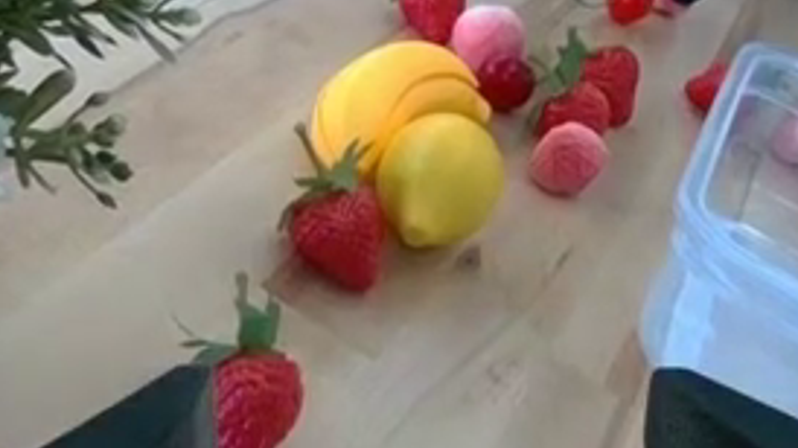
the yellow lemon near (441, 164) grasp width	4.3cm
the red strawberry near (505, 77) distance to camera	41.2cm
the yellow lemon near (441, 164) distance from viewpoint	31.5cm
